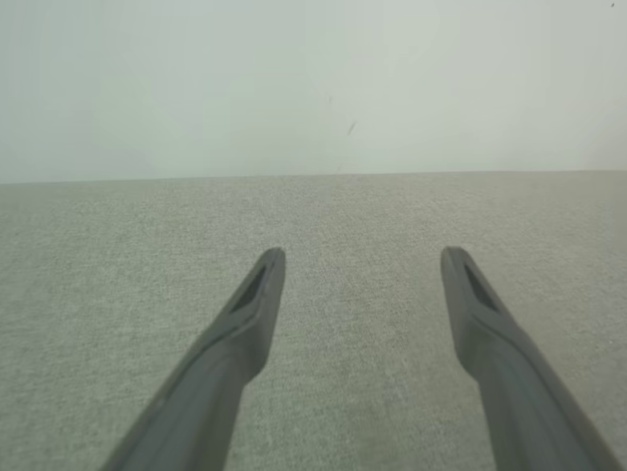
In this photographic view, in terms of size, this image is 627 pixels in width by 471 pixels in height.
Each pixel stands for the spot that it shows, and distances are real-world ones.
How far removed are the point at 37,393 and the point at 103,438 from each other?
0.034 m

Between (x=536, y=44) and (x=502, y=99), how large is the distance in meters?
0.086

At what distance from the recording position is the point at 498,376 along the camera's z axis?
0.227 feet

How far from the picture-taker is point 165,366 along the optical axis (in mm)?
159

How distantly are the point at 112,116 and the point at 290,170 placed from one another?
212 mm

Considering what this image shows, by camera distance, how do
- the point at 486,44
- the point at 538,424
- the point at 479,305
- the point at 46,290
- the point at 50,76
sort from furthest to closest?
the point at 486,44 → the point at 50,76 → the point at 46,290 → the point at 479,305 → the point at 538,424

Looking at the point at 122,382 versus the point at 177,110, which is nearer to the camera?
the point at 122,382

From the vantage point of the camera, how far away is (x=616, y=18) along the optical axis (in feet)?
1.761

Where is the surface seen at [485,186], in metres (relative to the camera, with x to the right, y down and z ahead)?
(0.170, -0.048, 0.370)

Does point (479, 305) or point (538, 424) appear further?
point (479, 305)

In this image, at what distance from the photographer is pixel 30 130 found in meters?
0.447

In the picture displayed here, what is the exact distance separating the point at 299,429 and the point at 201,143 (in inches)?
16.53

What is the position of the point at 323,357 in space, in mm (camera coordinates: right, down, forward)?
(5, 53, 167)

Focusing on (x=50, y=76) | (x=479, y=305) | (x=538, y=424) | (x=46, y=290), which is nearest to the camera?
(x=538, y=424)

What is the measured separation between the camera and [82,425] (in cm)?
13.8

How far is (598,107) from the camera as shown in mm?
605

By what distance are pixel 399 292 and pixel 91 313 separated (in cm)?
14.8

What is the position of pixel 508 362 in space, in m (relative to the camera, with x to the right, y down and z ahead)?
(0.037, 0.024, 0.069)

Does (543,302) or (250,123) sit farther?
(250,123)

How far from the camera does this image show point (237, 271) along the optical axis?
21.5cm

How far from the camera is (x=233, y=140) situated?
0.504 metres

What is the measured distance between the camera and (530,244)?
264 mm

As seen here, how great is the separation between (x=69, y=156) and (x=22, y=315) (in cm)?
34.6
